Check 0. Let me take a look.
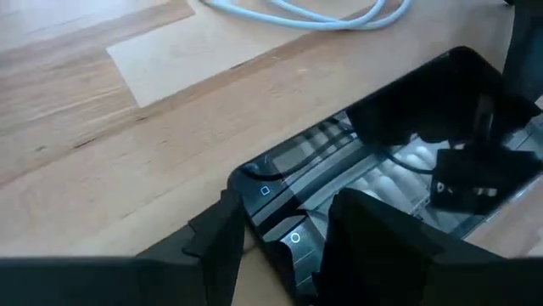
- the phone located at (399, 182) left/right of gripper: right
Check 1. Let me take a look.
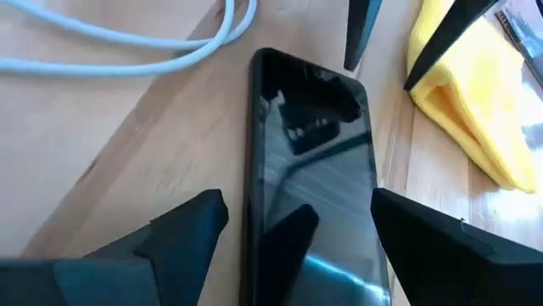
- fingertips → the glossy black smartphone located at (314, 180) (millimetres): 18
